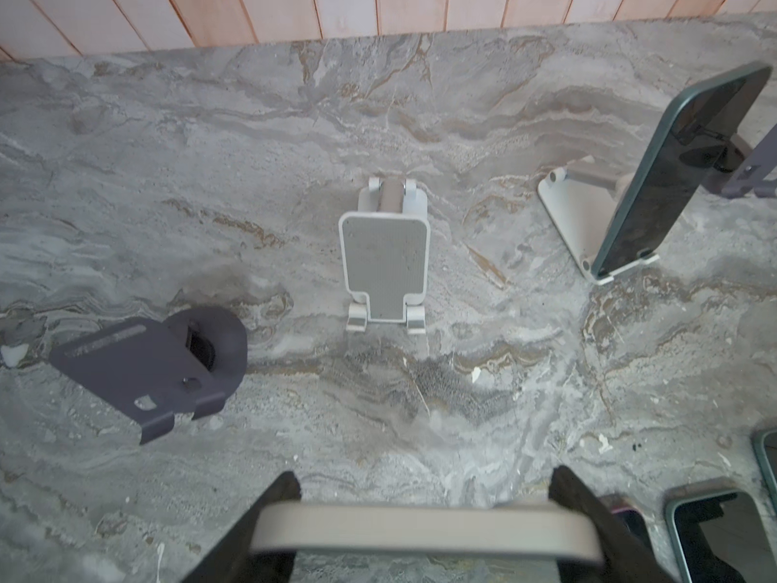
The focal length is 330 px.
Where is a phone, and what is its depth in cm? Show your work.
Position in the image: (716, 525)
Edges: (675, 552), (765, 532)
Size in the image = sqrt((765 - 675)^2 + (552 - 532)^2) = 92 px
Real size ≈ 7.5 cm
Distance from the camera = focal length * real size / size in the image = 330 * 7.5 / 92 = 26.9 cm
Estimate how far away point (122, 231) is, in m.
0.305
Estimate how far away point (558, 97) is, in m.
0.368
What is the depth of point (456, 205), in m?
0.327
